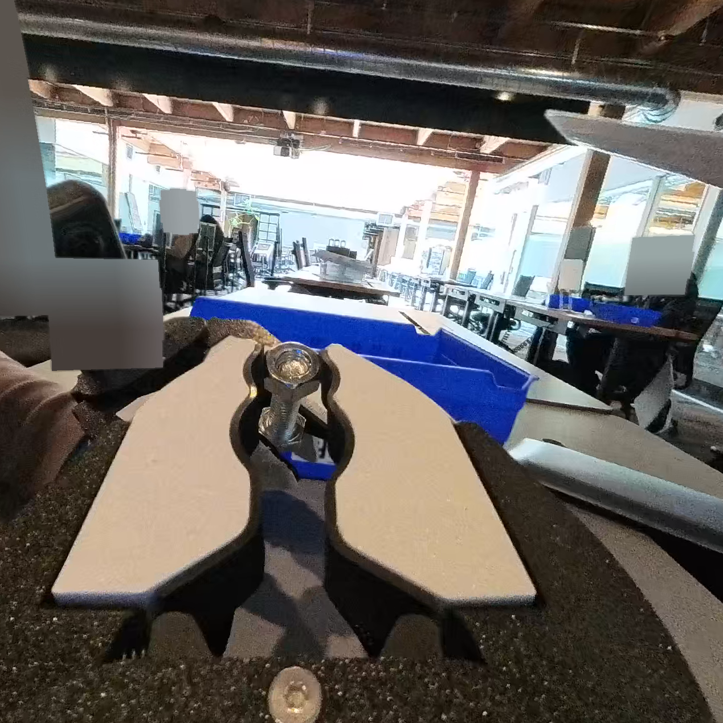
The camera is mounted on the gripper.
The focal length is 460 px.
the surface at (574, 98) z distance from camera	17.3 feet
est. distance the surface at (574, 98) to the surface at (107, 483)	20.5 feet
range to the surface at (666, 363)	10.4 feet
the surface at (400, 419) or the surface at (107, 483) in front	The surface at (107, 483)
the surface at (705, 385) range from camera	17.1 feet
